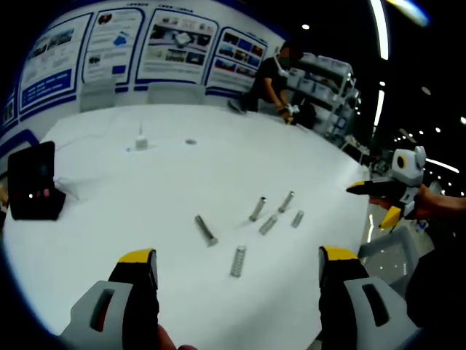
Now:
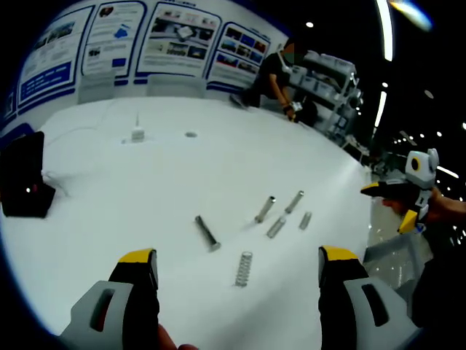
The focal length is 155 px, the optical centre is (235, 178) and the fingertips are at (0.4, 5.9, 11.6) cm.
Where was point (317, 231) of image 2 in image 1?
[310, 229]
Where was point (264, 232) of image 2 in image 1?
[257, 229]
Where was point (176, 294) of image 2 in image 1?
[176, 292]
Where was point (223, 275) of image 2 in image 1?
[220, 268]
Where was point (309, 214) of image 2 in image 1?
[302, 213]
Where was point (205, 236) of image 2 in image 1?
[204, 233]
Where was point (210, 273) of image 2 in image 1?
[208, 265]
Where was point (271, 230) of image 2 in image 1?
[263, 227]
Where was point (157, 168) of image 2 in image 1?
[160, 173]
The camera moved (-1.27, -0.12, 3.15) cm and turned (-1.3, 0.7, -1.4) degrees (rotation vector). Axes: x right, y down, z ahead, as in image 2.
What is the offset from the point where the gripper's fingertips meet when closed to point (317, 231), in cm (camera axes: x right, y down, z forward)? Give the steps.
Match in image 1: (310, 229)
Lens distortion: too large to triangulate
Depth ≈ 29.6 cm
Right of the camera ≈ 18.4 cm
Down from the camera ≈ 11.8 cm
Offset = (right, down, depth) − fingertips = (18.4, 11.8, 29.6) − (0.4, 5.9, 11.6) = (18.0, 5.9, 18.0) cm
Between the fingers? no
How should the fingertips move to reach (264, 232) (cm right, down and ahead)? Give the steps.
Match in image 1: (257, 229)
Lens distortion: small
With the camera's turn undone = (257, 229) rotated by (1.3, -0.7, 1.4) degrees = (254, 226)
Parallax in x = 254 − 264 = -10 px
Pixels from centre = 254 − 235 = 19 px
Depth = (focal length × move right − pixels from centre × move ahead) / parallax = (155 × (-1.27) − 19 × 3.15) / (-10) = (-196.85 − 59.85) / (-10) = -256.7 / (-10) = 25.7 cm
Right of the camera ≈ 5.1 cm
Down from the camera ≈ 9.5 cm
Offset = (right, down, depth) − fingertips = (5.1, 9.5, 25.7) − (0.4, 5.9, 11.6) = (4.7, 3.6, 14.1) cm
Between the fingers? no
